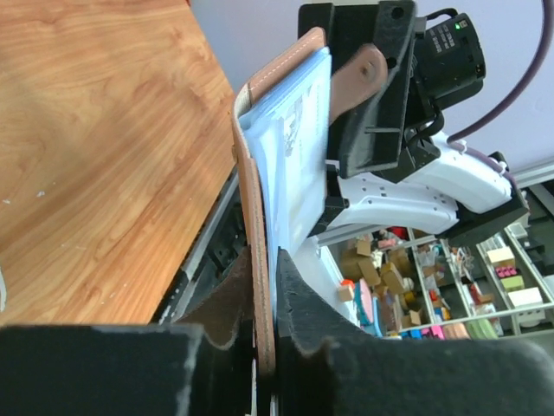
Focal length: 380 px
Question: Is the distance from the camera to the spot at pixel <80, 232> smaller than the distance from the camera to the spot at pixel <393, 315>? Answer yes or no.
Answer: Yes

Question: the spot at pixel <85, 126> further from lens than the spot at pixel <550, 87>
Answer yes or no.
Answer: No

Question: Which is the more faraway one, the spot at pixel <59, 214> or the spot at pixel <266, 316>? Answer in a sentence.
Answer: Out of the spot at pixel <59, 214> and the spot at pixel <266, 316>, the one further from the camera is the spot at pixel <59, 214>.

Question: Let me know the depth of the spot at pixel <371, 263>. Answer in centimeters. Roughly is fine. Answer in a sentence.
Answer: Relative to the camera, the spot at pixel <371, 263> sits at a depth of 439 cm.

